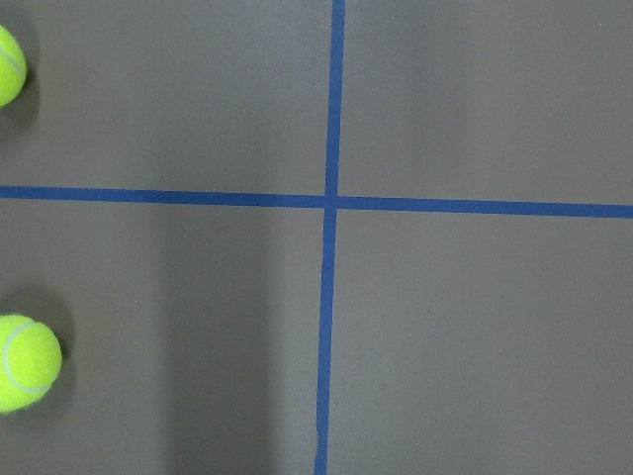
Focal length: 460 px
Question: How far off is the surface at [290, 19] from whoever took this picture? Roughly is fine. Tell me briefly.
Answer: Somewhere near 357 mm.

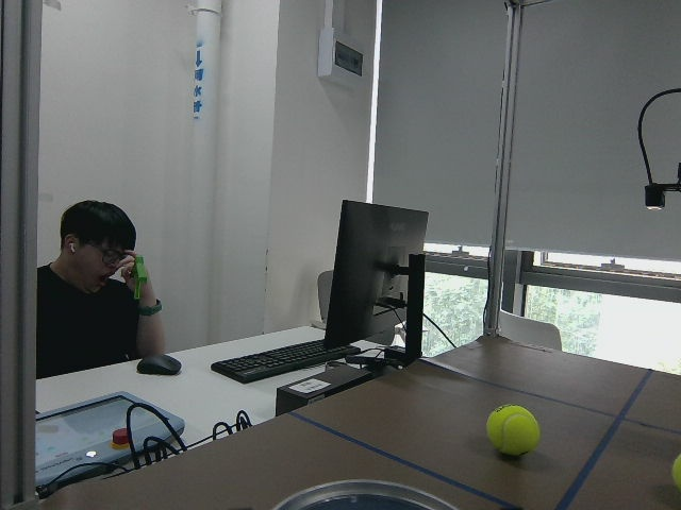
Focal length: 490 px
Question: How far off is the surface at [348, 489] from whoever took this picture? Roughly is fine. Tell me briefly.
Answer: Somewhere near 537 mm.

